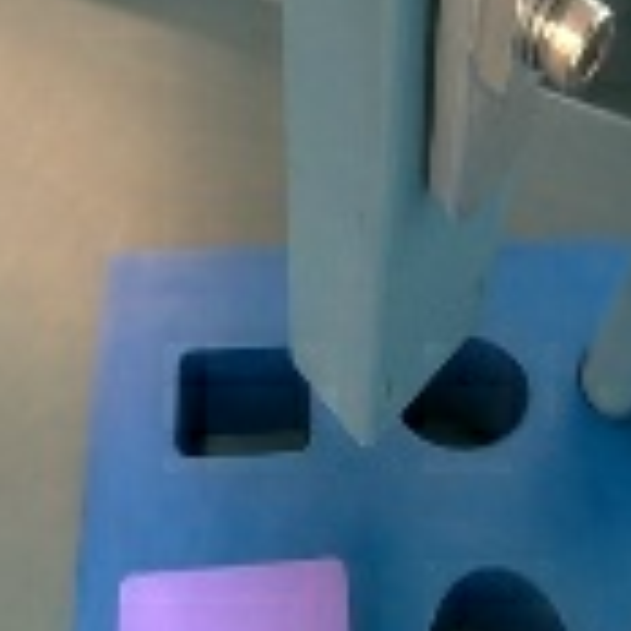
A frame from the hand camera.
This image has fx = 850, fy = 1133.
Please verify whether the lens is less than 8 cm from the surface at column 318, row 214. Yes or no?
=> no
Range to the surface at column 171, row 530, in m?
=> Approximately 0.261 m.
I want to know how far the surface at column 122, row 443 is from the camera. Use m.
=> About 0.272 m.
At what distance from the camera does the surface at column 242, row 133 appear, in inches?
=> I'd say 15.1 in.
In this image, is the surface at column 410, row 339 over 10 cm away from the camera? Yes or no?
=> yes
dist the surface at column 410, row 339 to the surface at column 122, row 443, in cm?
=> About 13.0 cm apart.
